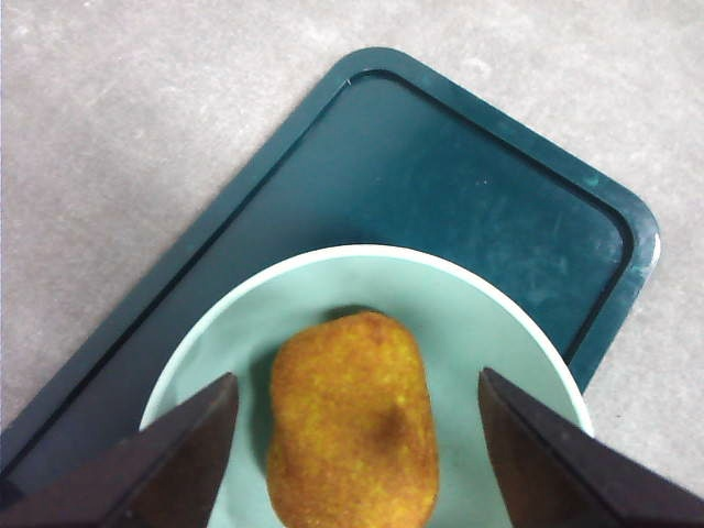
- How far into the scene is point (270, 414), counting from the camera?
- 7.0 inches
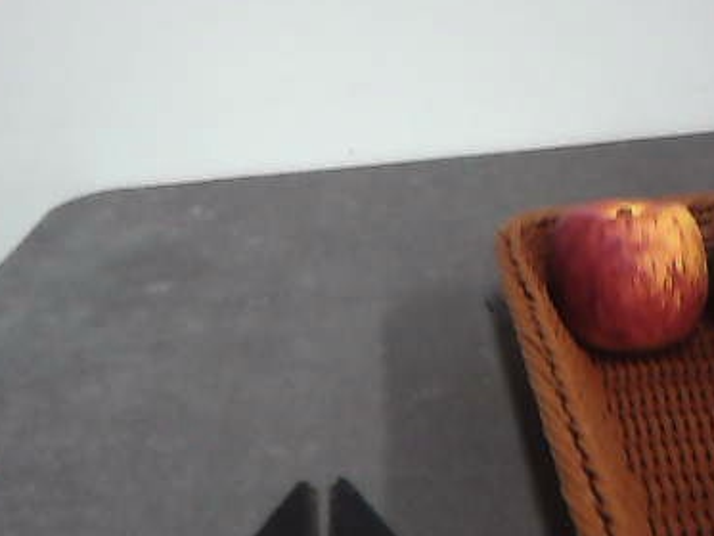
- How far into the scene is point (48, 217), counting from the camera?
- 28.5 inches
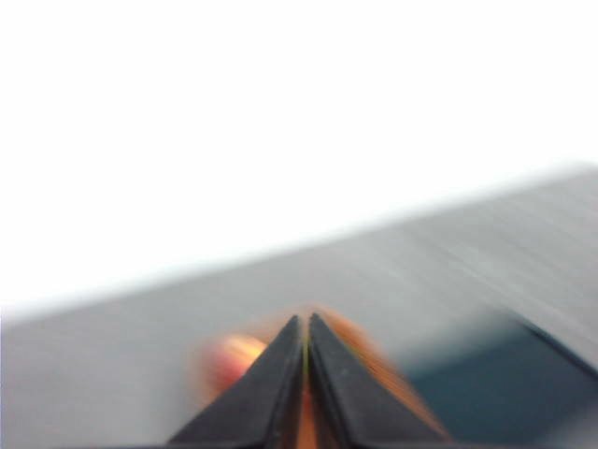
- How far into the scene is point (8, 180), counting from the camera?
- 23.4 inches
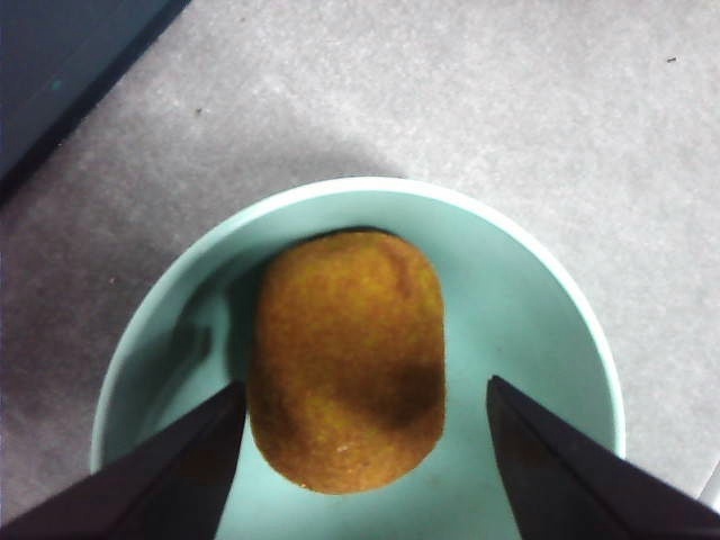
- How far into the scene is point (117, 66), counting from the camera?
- 6.3 inches
